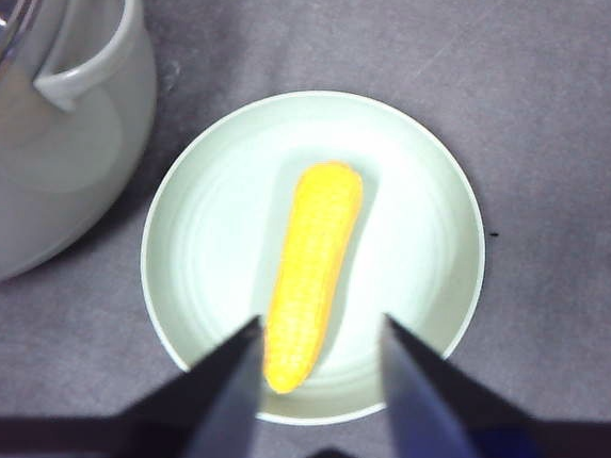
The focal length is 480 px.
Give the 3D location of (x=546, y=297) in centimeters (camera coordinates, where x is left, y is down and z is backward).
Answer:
(-14.3, 4.1, -28.1)

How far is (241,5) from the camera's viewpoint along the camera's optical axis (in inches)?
14.32

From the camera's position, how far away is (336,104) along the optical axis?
30.6 cm

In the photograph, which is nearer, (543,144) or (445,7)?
(543,144)

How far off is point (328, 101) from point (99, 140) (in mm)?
136

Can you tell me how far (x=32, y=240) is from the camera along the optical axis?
26.6 centimetres

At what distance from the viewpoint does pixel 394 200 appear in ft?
0.996

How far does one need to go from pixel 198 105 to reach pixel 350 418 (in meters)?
0.230

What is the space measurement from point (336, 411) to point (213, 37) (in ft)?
0.894

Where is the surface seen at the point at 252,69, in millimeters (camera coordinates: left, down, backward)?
(38, -114, -348)

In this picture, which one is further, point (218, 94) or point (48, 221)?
point (218, 94)

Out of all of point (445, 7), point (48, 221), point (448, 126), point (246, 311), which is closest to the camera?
point (48, 221)

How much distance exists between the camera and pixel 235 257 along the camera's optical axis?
0.306m

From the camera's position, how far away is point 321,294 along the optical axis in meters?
0.258

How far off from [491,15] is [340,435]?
0.298 meters

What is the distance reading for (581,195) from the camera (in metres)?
0.295

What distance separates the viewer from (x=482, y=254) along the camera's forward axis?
266 millimetres

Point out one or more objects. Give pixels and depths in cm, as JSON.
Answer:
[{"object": "corn", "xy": [315, 273], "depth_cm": 26.0}]
